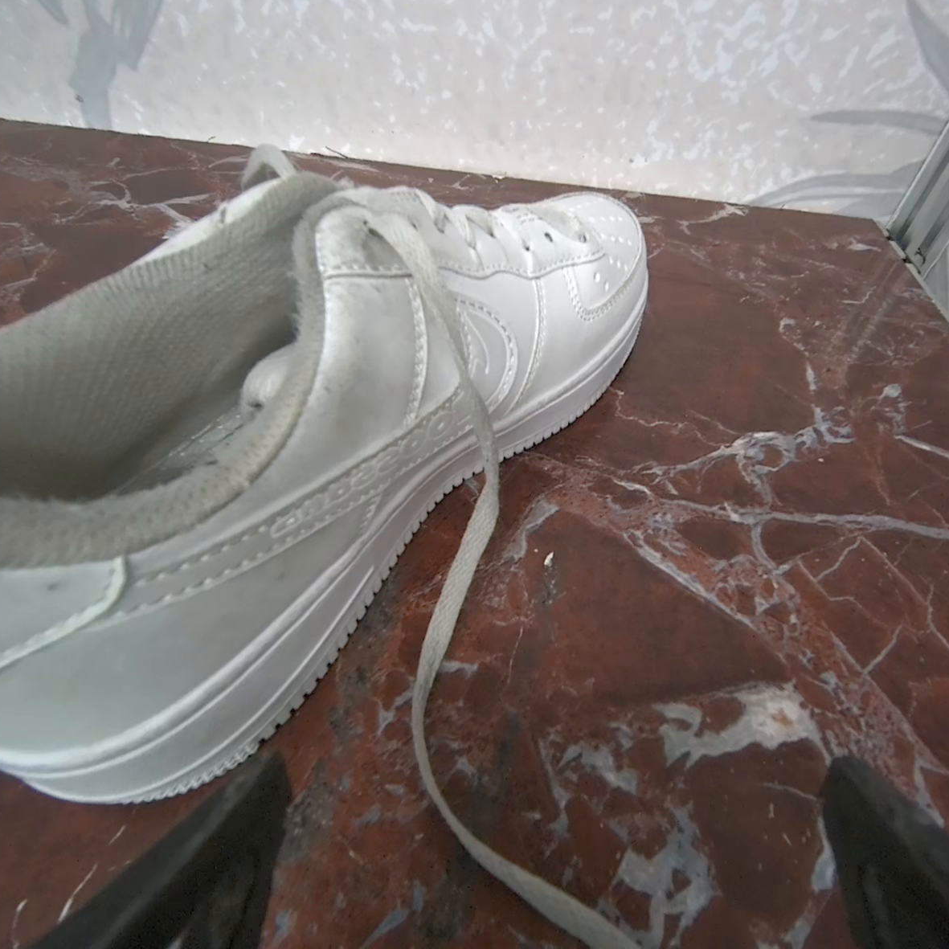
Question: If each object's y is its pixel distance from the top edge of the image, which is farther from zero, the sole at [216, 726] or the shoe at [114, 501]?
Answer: The sole

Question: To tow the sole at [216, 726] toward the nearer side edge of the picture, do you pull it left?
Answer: Yes

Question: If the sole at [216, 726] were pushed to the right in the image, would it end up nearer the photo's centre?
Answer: Yes

